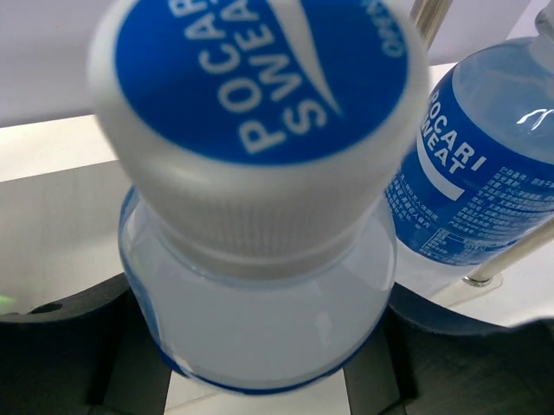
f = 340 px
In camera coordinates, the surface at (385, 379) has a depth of 2.9 in.
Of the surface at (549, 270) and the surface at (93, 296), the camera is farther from the surface at (549, 270).
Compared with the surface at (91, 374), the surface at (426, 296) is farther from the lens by 5.1 in.
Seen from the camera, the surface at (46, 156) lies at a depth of 14.0 in.
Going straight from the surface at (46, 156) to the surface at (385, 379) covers 15.7 in.
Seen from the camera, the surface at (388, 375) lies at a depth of 2.9 in.
